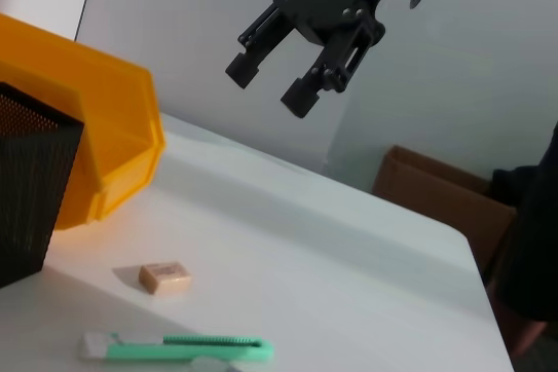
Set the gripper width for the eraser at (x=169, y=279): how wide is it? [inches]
0.9 in.
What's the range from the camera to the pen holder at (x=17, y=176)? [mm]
353 mm.
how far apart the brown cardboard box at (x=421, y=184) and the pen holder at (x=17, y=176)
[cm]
232.1 cm.
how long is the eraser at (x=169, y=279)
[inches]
1.4 in.
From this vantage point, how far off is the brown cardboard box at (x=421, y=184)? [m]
2.482 m.
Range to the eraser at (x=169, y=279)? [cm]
43.6 cm.
